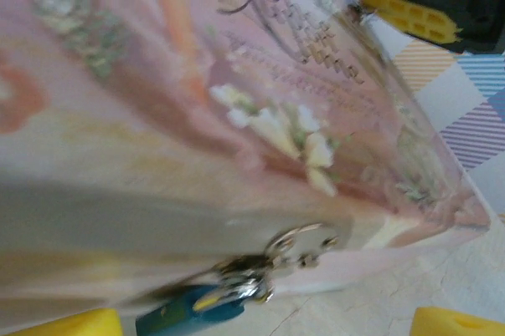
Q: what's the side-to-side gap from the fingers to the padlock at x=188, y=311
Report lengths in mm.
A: Best guess: 21 mm to the left.
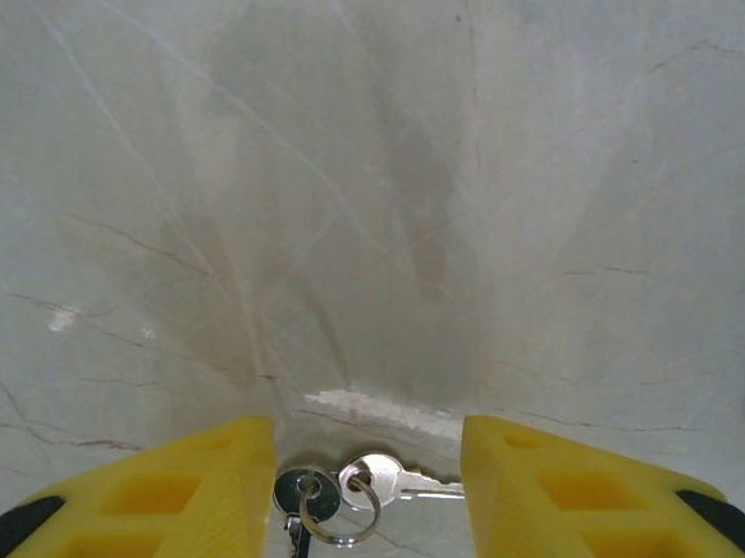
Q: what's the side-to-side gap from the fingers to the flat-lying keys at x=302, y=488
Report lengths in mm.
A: Best guess: 13 mm to the left.
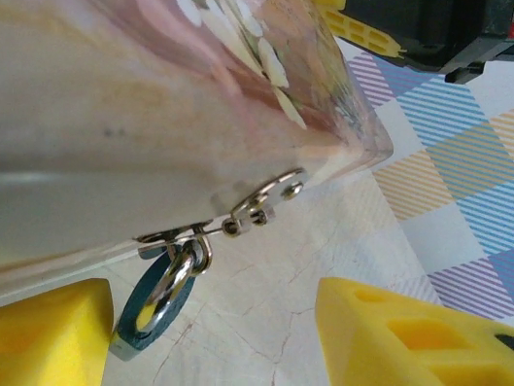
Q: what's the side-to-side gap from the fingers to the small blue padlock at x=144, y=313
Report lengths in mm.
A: Best guess: 16 mm to the left.
